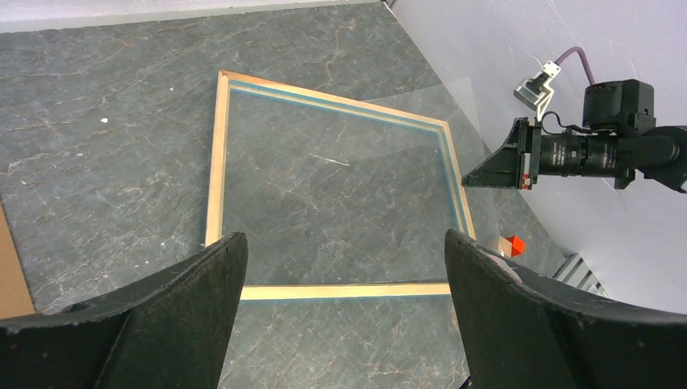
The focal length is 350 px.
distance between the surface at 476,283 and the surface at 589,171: 0.413 meters.
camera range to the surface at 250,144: 0.514 meters.
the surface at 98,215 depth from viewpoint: 0.395 meters.
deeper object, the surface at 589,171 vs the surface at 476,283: The surface at 589,171.
